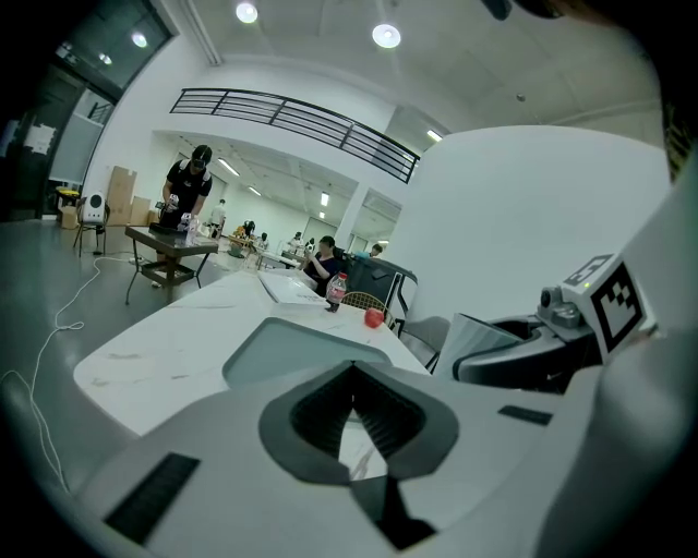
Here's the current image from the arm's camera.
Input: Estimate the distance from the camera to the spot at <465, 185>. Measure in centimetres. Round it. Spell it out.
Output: one hundred fifty-two centimetres
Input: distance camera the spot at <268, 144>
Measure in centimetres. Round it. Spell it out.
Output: two hundred thirty-eight centimetres
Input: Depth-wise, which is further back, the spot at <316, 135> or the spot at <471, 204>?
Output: the spot at <316, 135>
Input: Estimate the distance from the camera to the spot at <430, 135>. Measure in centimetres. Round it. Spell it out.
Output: three hundred fifty-eight centimetres
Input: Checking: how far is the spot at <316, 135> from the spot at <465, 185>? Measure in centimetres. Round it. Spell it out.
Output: two hundred eighty-four centimetres
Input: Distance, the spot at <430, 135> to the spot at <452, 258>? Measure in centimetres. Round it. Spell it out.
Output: four hundred seventy-two centimetres
